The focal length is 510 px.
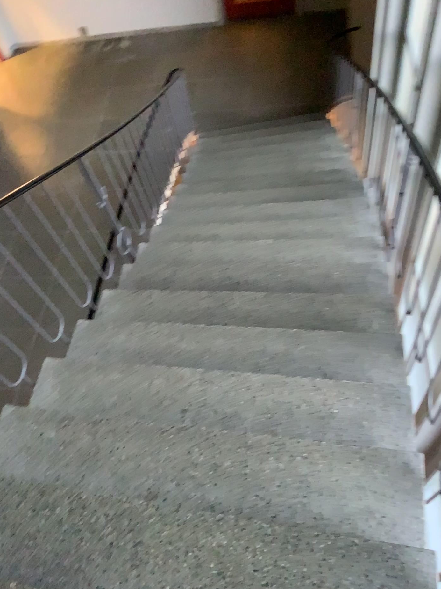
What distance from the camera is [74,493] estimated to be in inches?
66.7

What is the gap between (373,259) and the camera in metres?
3.02

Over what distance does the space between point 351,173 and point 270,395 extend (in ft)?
9.55

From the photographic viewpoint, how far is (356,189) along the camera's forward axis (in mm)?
4054

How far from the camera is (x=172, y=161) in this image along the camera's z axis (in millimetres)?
4389

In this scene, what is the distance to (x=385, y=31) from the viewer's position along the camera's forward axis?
4505mm

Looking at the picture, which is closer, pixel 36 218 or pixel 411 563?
pixel 411 563

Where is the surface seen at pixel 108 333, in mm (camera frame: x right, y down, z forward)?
(-565, 194, 2546)

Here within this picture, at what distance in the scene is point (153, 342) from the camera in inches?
96.5

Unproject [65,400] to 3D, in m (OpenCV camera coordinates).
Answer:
(-0.66, 0.45, 2.15)

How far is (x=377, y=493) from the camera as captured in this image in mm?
1687

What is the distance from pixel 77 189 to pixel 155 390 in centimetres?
113

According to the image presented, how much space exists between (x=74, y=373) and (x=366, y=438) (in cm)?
128

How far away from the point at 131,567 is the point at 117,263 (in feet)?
6.25

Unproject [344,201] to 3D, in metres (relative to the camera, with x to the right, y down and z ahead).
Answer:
(0.94, -0.70, 3.84)

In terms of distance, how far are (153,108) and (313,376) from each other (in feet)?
8.91

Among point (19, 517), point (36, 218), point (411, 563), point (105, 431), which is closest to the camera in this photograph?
point (411, 563)

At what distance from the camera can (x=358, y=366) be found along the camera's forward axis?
2.24 m

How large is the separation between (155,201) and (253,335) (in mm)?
1771

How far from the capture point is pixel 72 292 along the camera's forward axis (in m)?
2.54

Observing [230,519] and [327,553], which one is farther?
[230,519]

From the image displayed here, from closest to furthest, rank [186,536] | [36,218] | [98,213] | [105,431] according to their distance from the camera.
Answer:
[186,536]
[105,431]
[36,218]
[98,213]

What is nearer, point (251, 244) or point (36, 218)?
point (36, 218)
